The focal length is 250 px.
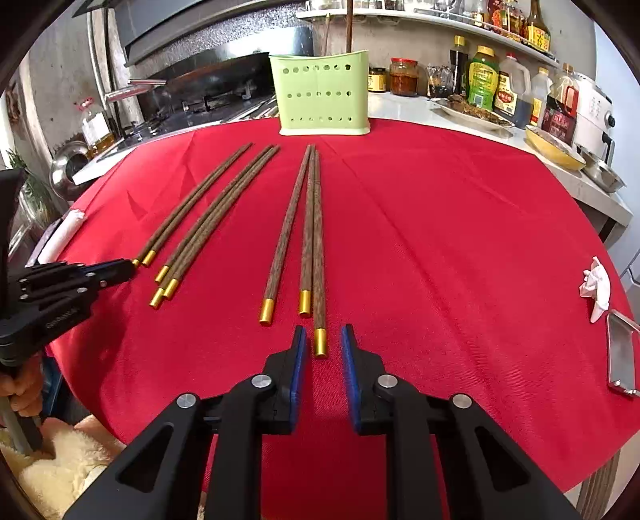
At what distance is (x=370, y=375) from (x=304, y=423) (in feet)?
0.164

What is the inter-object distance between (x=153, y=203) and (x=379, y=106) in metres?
0.515

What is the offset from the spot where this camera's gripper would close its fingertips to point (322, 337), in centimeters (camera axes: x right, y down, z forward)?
(-0.1, -0.2, 0.0)

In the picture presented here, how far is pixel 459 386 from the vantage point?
10.8 cm

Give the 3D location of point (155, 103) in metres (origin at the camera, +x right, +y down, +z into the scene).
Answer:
(-0.823, -0.831, 0.781)

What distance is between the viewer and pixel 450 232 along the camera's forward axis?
0.592ft

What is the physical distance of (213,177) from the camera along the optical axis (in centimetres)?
26.6

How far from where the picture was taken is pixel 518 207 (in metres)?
0.202

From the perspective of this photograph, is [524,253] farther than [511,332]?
Yes

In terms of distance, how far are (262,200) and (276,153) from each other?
115 mm

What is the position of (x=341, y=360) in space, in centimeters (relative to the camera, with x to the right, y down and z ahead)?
(1.0, 4.7, 12.5)

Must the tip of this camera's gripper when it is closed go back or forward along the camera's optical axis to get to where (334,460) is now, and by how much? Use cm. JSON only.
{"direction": "back", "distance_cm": 3.7}

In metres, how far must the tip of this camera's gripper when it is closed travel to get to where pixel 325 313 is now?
0.018

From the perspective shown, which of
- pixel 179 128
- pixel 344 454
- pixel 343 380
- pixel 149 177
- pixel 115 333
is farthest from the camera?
pixel 179 128

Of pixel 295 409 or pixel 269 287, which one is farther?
pixel 269 287

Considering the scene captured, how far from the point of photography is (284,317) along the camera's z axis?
144 mm

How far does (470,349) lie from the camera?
121 mm

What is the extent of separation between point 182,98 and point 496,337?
0.865 metres

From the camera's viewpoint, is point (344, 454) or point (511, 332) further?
point (511, 332)

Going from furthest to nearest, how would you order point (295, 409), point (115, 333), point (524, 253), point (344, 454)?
1. point (524, 253)
2. point (115, 333)
3. point (344, 454)
4. point (295, 409)

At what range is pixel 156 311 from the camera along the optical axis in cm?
15.0

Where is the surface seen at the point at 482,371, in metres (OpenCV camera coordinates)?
(0.091, 0.056, 0.111)

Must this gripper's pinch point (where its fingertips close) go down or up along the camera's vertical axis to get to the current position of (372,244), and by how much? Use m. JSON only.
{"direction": "up", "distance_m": 0.057}

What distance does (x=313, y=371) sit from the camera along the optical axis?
0.122m

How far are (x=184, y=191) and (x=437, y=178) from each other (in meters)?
0.297

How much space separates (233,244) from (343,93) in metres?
0.265

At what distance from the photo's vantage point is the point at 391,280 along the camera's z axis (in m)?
0.156
